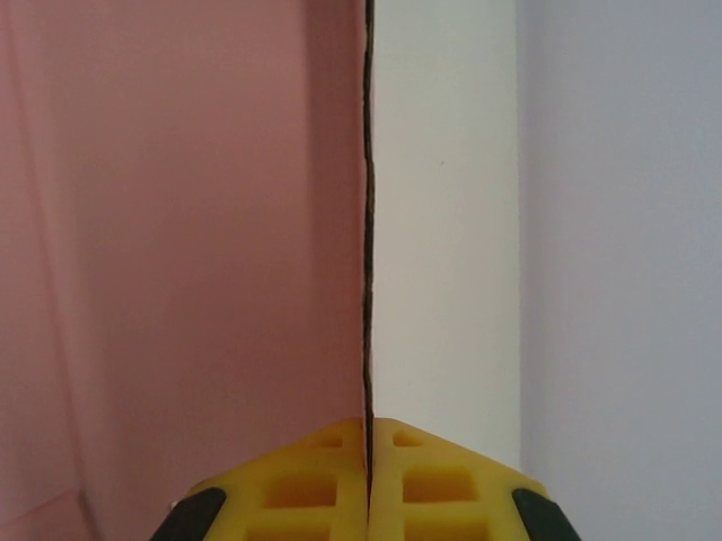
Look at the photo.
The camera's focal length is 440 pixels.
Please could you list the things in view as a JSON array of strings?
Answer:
["yellow gripper fingers", "pink panel", "white strip", "pale bluish-grey surface"]
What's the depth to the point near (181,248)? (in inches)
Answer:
6.7 inches.
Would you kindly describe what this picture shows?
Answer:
Two yellow gripper fingers meet at the thin, dark-lined edge of an upright pink panel, with a white strip and a pale bluish-grey surface to the right.
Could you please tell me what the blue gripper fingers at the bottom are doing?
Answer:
The fingers are yellow, not blue.
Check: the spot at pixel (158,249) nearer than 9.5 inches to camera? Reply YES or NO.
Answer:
YES.
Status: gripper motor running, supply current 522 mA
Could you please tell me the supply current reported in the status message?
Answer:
522 mA
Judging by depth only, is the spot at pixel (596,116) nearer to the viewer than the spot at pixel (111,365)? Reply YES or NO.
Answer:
NO.
